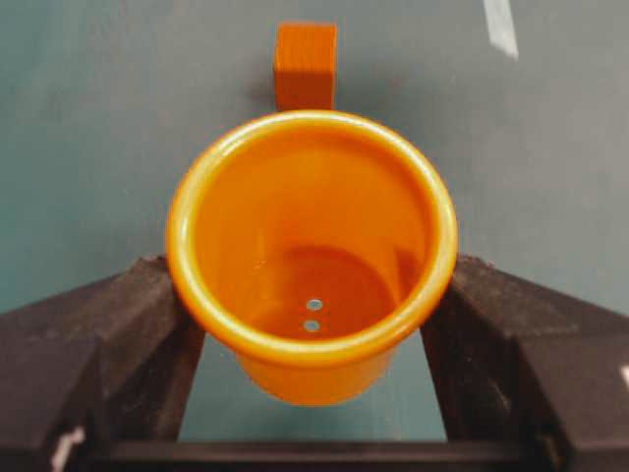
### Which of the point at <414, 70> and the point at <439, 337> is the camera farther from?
The point at <414, 70>

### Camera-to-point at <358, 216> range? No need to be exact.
15 cm

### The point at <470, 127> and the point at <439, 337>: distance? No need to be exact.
16 cm

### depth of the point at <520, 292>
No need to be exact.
10 cm

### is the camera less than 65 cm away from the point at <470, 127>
Yep

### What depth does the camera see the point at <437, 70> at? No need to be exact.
28 cm

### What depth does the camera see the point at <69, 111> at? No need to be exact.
27 cm

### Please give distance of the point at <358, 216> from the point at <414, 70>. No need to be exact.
15 cm

